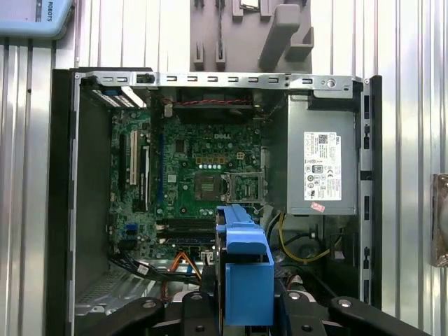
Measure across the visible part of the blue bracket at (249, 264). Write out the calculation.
Physical span ≈ 2.1 cm
Edges: (225, 267), (273, 263)
Span in pixels = √((273 - 225)² + (267 - 263)²) = 48 px
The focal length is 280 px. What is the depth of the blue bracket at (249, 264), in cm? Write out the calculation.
Distance from the camera = focal length × physical span / span in pixels = 280 × 2.1 / 48 = 12.2 cm
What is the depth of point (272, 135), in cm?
40.3
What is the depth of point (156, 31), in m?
0.478
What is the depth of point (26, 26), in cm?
44.0
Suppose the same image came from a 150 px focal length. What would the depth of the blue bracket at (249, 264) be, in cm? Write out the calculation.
Distance from the camera = focal length × physical span / span in pixels = 150 × 2.1 / 48 = 6.6 cm
